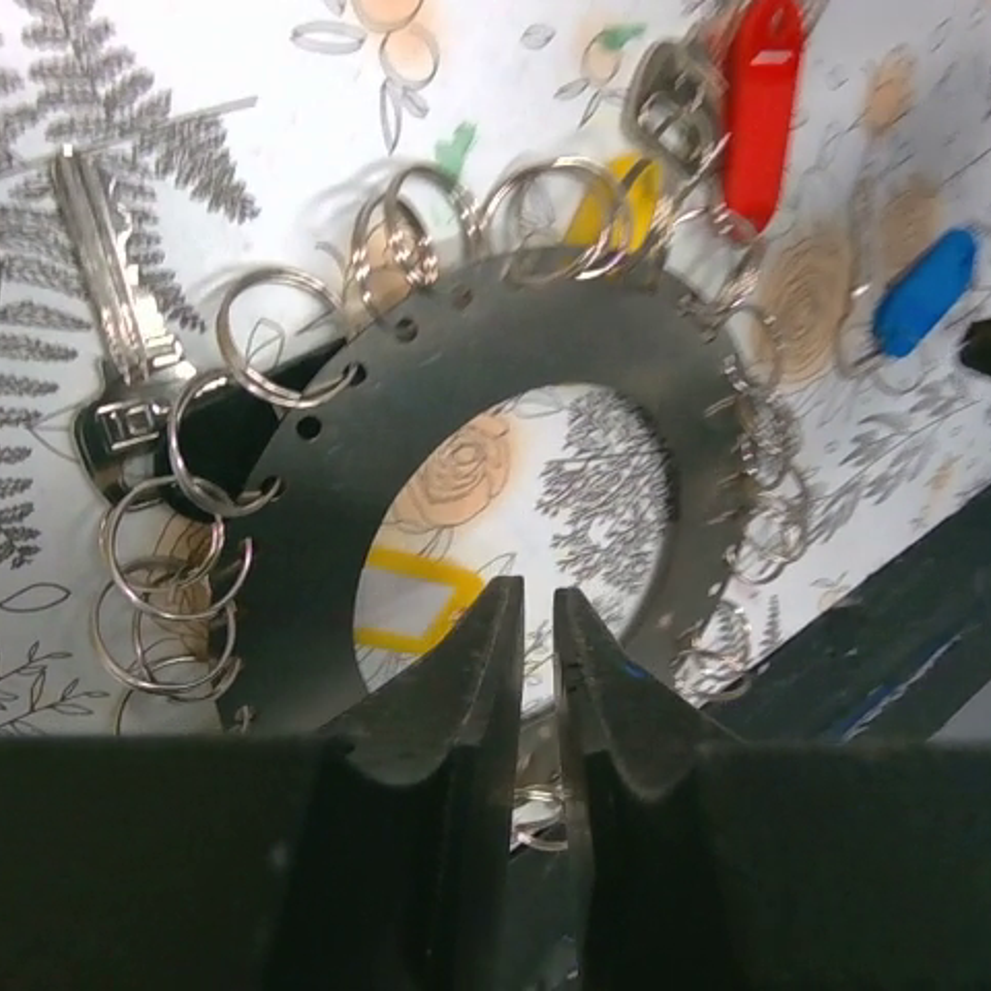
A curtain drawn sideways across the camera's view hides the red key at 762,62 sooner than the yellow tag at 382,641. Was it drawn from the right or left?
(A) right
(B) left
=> A
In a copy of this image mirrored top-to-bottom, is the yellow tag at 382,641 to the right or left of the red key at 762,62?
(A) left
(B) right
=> A
